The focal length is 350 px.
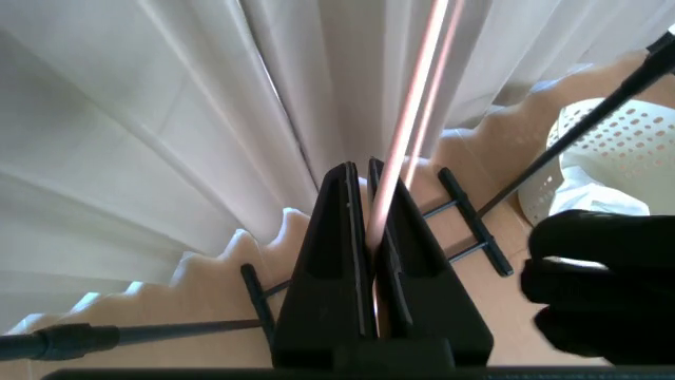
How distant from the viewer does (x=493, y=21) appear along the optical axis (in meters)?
0.792

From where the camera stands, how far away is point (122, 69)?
47.6cm

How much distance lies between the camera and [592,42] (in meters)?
1.102

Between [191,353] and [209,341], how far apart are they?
6.8 cm

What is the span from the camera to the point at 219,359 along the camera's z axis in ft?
3.578

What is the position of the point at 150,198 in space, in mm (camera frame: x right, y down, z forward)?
(-403, 16, 750)

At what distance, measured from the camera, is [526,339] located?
3.353 ft

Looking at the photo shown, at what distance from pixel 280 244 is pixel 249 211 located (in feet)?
0.893

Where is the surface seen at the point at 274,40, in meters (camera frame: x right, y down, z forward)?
(-0.086, -0.218, 0.497)

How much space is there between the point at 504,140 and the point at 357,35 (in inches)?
34.77

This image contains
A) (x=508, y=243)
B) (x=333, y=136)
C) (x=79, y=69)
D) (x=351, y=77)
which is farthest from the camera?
(x=508, y=243)

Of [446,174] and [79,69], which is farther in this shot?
[446,174]

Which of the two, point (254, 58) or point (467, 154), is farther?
point (467, 154)

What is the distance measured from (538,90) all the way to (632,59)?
1.297 ft

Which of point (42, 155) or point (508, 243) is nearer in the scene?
point (42, 155)

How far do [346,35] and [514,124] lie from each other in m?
0.935

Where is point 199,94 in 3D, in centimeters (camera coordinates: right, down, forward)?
(-24.2, -17.4, 61.6)

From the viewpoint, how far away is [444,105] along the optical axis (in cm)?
93.9

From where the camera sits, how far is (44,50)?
15.76 inches

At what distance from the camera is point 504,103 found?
4.021ft

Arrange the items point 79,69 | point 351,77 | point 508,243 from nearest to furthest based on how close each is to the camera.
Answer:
1. point 79,69
2. point 351,77
3. point 508,243

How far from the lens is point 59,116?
0.480 m

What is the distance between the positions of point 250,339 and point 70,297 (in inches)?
23.05
